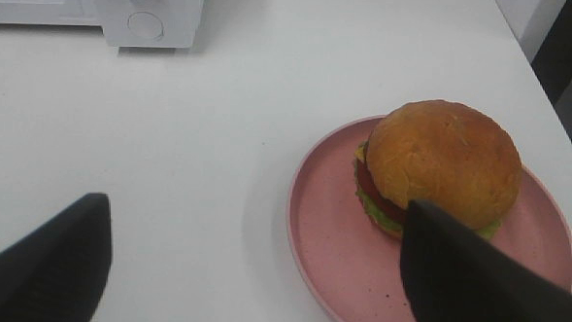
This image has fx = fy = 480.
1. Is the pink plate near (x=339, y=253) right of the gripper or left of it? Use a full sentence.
With the gripper as reference, the pink plate near (x=339, y=253) sits to the right.
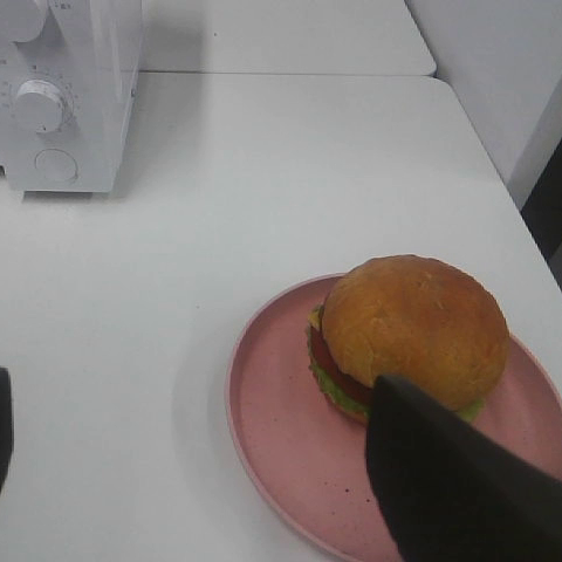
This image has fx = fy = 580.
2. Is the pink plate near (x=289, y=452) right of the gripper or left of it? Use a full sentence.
With the gripper as reference, the pink plate near (x=289, y=452) sits to the right.
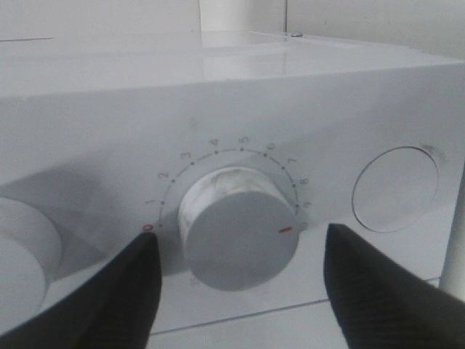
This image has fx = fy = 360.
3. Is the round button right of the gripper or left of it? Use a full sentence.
With the gripper as reference, the round button sits to the right.
